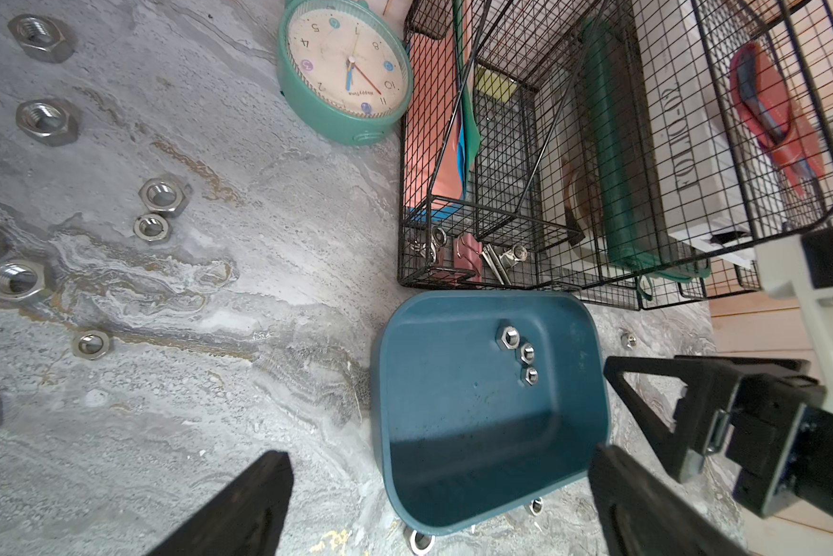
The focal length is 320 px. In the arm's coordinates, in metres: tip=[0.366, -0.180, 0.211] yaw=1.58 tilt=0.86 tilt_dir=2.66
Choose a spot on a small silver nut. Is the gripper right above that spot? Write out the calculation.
Small silver nut: pixel (90, 347)
Where the gripper would land: (326, 403)
Gap right in the picture ≈ -0.147 m
Gap up in the picture ≈ 0.037 m
Picture right, in the arm's axes = (cos(yaw), sin(yaw)) = (cos(1.58), sin(1.58)) = (-0.009, 1.000)
Picture up, in the arm's axes = (-sin(yaw), cos(yaw)) = (-1.000, -0.009)
Move = gap right × picture right + gap up × picture up = -0.147 × (-0.009, 1.000) + 0.037 × (-1.000, -0.009) = (-0.036, -0.147) m
Goal = tip + move = (0.366, -0.180) + (-0.036, -0.147) = (0.330, -0.327) m
Distance to move = √((-0.036)² + (-0.147)²) = 0.151 m
Lined up (within 0.02 m)? 0.151 ≥ 0.02, so no
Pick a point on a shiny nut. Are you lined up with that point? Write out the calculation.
Shiny nut: pixel (163, 196)
Where the gripper would land: (326, 403)
Gap right in the picture ≈ -0.128 m
Gap up in the picture ≈ 0.140 m
Picture right, in the arm's axes = (cos(yaw), sin(yaw)) = (cos(1.58), sin(1.58)) = (-0.009, 1.000)
Picture up, in the arm's axes = (-sin(yaw), cos(yaw)) = (-1.000, -0.009)
Move = gap right × picture right + gap up × picture up = -0.128 × (-0.009, 1.000) + 0.140 × (-1.000, -0.009) = (-0.139, -0.129) m
Goal = tip + move = (0.366, -0.180) + (-0.139, -0.129) = (0.227, -0.309) m
Distance to move = √((-0.139)² + (-0.129)²) = 0.190 m
Lined up (within 0.02 m)? 0.190 ≥ 0.02, so no
